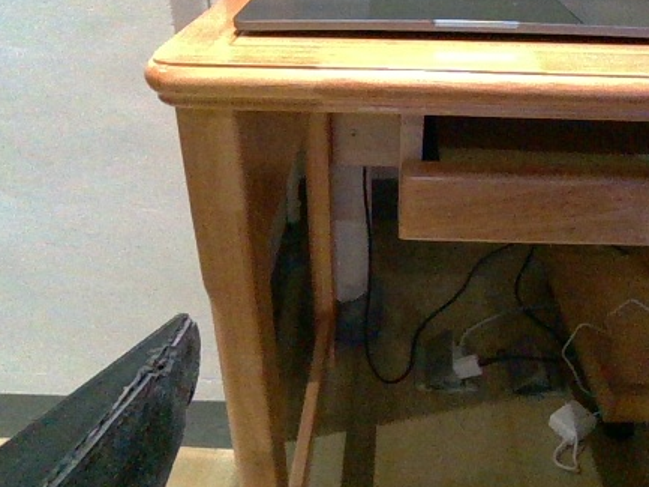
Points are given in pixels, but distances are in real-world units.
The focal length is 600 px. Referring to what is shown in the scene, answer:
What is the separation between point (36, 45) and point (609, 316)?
1.00m

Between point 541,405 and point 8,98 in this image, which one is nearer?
point 8,98

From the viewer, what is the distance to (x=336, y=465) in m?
0.95

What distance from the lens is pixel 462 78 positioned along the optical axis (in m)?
0.31

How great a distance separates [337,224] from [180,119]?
678 mm

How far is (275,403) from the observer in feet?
1.73

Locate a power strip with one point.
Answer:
(471, 361)

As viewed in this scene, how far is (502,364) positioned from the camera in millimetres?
1114

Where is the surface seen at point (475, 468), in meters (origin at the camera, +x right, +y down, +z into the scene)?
(0.240, 0.356, 0.941)

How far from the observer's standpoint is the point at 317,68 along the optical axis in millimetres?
325

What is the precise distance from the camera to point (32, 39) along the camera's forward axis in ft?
2.10

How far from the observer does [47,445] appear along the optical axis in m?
0.07

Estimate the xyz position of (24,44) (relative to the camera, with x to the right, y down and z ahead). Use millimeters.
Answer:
(-311, -209, 644)

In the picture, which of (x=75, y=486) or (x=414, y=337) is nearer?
(x=75, y=486)

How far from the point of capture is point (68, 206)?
29.41 inches

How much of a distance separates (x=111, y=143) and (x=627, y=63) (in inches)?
21.99

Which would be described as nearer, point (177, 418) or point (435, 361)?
point (177, 418)

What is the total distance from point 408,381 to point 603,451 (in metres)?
0.34
